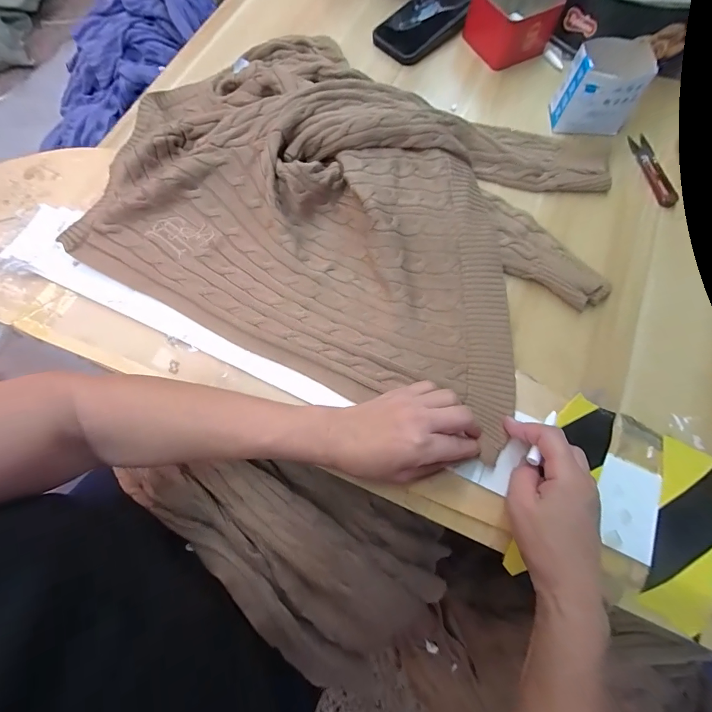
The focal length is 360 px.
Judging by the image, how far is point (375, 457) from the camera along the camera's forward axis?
0.28 meters

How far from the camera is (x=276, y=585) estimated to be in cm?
33.6

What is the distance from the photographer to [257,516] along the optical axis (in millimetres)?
343

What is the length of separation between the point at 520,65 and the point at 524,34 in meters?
0.04

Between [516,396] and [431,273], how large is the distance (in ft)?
0.52

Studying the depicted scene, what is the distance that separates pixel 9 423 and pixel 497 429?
372mm

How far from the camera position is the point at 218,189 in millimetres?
413

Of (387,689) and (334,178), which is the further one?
(387,689)

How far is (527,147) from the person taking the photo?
0.46 m

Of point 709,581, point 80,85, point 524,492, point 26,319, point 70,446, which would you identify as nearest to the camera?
point 70,446

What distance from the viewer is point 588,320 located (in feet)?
1.31

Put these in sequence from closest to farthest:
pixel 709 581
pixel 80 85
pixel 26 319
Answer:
1. pixel 709 581
2. pixel 26 319
3. pixel 80 85

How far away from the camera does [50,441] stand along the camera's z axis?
0.23m

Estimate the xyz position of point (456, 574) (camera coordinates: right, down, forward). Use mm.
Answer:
(205, 445, 728)

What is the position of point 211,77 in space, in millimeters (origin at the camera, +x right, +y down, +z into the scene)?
(-202, -389, 499)

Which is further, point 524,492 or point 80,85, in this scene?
point 80,85

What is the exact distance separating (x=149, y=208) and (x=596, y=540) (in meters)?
0.52

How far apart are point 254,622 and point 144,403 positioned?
0.23m

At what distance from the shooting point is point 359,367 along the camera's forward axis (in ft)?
1.19

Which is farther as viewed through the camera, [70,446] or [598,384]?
[598,384]

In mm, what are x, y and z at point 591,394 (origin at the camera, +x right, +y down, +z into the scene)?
(241, 40, 367)

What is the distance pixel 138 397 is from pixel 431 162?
1.260 feet

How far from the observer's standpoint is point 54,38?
1720 millimetres
